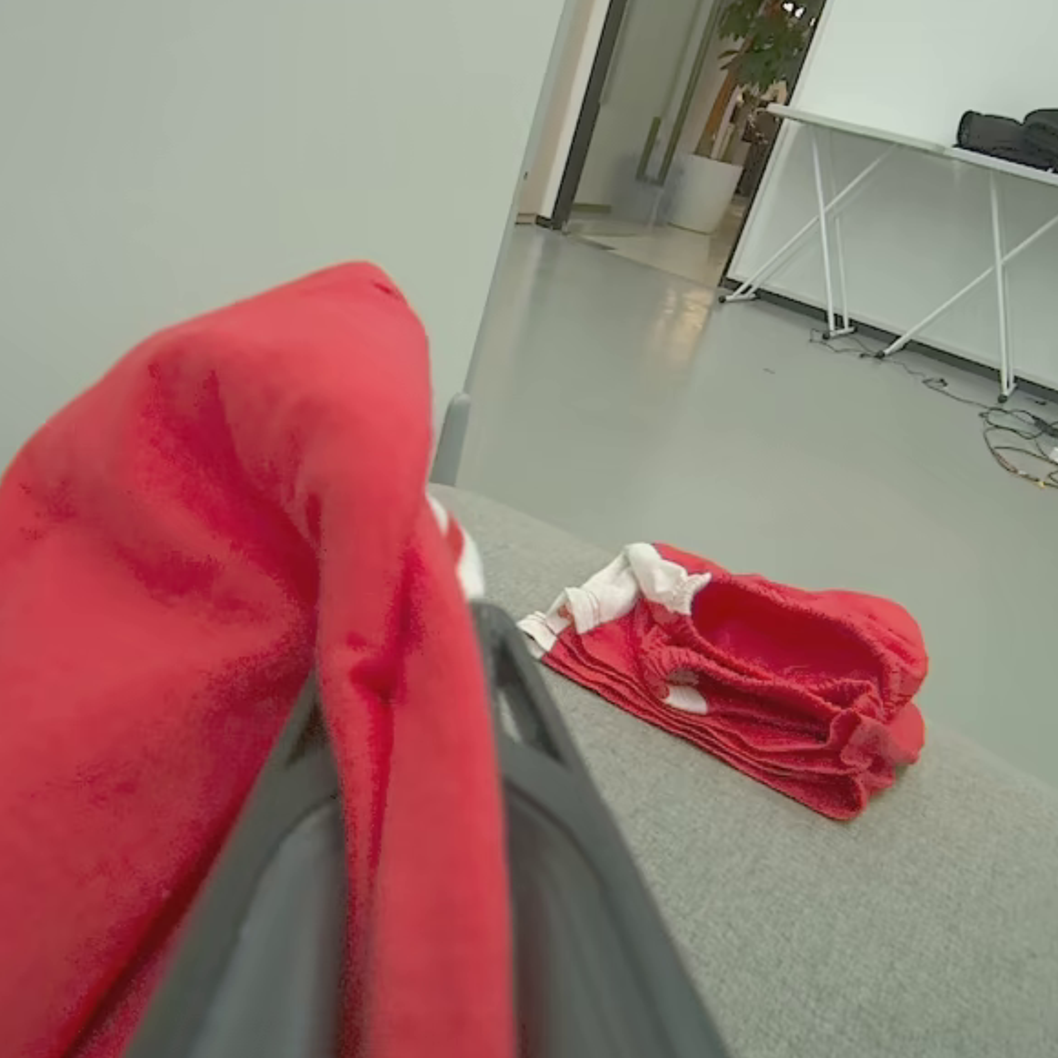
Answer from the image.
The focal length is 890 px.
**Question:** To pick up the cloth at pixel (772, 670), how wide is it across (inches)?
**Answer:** The cloth at pixel (772, 670): about 3.1 in.

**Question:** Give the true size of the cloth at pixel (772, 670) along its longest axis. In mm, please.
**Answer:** 158 mm or so.

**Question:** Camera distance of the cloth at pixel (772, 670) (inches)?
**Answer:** 15.0 in.

